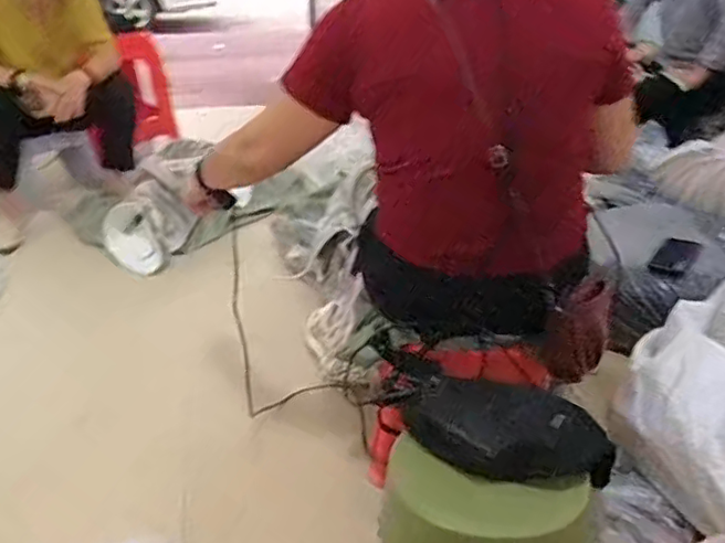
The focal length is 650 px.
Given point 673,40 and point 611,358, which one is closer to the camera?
point 611,358

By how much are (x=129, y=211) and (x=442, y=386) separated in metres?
1.23

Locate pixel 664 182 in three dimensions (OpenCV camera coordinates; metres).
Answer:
(0.874, -0.257, 1.888)

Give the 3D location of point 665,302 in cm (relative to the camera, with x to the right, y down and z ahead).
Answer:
(63.8, 6.6, 137.4)

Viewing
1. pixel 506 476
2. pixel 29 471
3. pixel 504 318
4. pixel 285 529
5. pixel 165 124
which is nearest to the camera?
pixel 506 476

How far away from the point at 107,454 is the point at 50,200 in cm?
121.6

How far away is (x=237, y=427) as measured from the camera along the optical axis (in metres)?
1.27

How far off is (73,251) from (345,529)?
133.6 cm

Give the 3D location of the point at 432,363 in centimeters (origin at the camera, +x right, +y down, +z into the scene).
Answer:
(11.0, 14.5, 102.5)

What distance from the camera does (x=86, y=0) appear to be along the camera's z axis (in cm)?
190.1

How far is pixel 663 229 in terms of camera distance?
5.445ft

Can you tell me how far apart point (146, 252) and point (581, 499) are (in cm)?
139.3

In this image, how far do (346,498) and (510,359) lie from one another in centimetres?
37.2

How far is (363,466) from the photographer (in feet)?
3.78

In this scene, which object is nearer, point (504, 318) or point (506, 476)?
point (506, 476)

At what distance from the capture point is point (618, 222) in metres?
1.68

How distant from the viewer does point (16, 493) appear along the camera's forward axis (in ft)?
3.84

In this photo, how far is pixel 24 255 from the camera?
1.92 m

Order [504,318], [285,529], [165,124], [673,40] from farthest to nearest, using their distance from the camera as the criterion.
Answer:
1. [165,124]
2. [673,40]
3. [285,529]
4. [504,318]

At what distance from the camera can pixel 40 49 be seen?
6.282 feet

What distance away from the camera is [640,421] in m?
1.00

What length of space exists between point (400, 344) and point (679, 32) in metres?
1.83

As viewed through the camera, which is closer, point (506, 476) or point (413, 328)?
point (506, 476)
